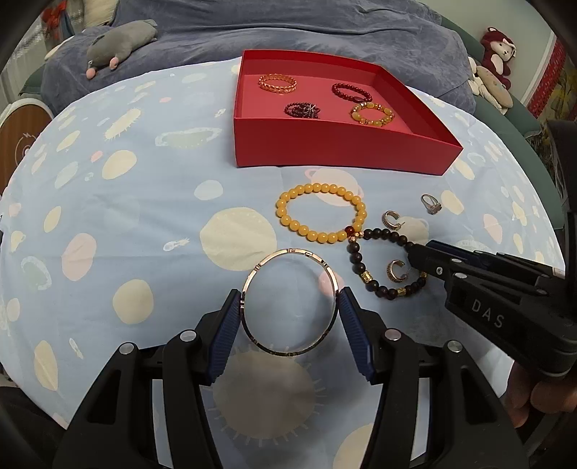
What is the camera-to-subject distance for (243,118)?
0.142 meters

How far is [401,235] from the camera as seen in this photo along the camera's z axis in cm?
17.1

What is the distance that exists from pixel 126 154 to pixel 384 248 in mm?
274

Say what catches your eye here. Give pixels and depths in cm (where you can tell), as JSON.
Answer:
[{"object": "pale blue planet-print cloth", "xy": [144, 217], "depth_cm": 15.2}, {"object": "dark bead bracelet", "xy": [355, 249]}, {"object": "yellow bead bracelet", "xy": [285, 217]}, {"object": "open red box", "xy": [343, 144], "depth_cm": 17.4}, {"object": "thin metal bangle", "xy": [285, 352]}]

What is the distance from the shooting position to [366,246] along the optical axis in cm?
16.2

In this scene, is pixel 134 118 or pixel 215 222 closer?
pixel 215 222

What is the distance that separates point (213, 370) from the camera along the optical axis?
0.219ft

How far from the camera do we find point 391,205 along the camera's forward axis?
0.609ft

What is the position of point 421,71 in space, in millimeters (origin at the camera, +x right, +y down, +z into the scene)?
(621, -768, 691)

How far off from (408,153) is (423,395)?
0.214 metres

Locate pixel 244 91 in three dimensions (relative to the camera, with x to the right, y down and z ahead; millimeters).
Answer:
(-62, -200, 260)

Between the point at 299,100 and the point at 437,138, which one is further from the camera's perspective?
the point at 299,100

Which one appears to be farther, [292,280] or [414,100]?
[414,100]

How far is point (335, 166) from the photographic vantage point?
7.83 inches

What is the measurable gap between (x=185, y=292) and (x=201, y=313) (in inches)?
0.70

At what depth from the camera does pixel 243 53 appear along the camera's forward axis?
0.248 meters

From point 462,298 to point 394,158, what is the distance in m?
0.154

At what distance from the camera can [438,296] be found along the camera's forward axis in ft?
0.481
